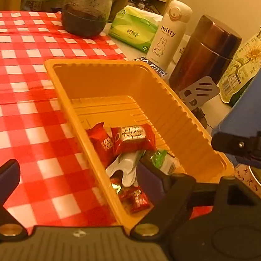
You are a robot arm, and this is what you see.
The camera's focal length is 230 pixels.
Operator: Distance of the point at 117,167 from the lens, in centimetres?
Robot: 29.7
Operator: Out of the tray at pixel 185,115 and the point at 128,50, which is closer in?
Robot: tray at pixel 185,115
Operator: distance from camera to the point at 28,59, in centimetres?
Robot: 41.7
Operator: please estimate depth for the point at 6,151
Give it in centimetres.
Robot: 26.9
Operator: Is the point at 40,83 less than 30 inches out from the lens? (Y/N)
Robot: Y
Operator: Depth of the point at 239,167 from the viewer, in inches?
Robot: 14.9
